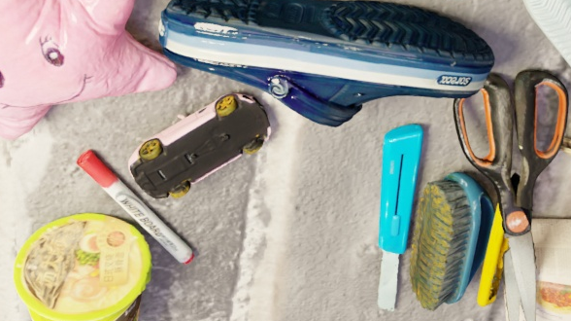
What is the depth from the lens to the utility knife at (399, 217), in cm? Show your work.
Edges: (405, 125), (381, 309)
Physical size across the line of sight ≈ 17.0 cm
Apparent size = √((405 − 381)² + (309 − 125)²) = 186 px
Focal length ≈ 890 px
Depth = focal length × physical size ÷ apparent size = 890 × 17.0 ÷ 186 = 81.3 cm
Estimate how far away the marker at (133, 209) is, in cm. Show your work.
Edges: (81, 154), (190, 262)
Physical size across the line of sight ≈ 13.4 cm
Apparent size = √((190 − 81)² + (262 − 154)²) = 153 px
Depth = focal length × physical size ÷ apparent size = 890 × 13.4 ÷ 153 = 77.9 cm
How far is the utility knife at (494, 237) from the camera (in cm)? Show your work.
Edges: (493, 184), (486, 306)
Physical size across the line of sight ≈ 11.0 cm
Apparent size = √((493 − 486)² + (306 − 184)²) = 122 px
Depth = focal length × physical size ÷ apparent size = 890 × 11.0 ÷ 122 = 80.2 cm
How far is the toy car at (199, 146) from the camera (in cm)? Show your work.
Edges: (136, 183), (263, 106)
Physical size across the line of sight ≈ 12.3 cm
Apparent size = √((263 − 136)² + (183 − 106)²) = 149 px
Depth = focal length × physical size ÷ apparent size = 890 × 12.3 ÷ 149 = 73.5 cm
